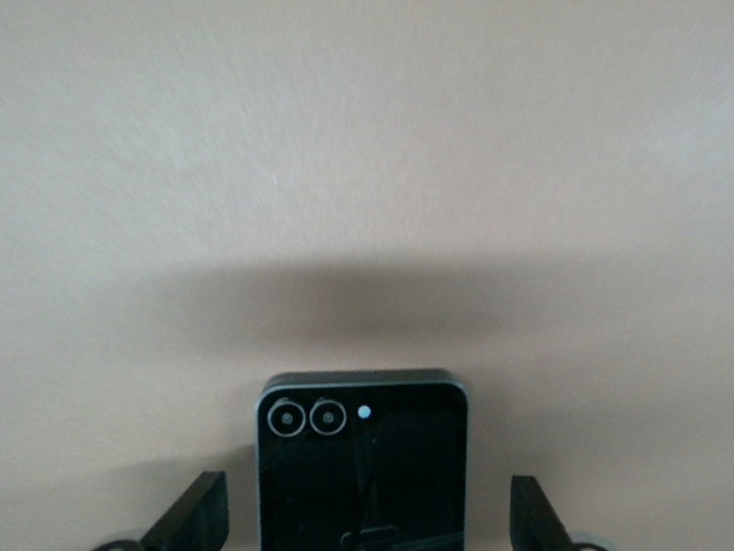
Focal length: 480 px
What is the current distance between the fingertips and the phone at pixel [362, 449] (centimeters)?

1.2 cm

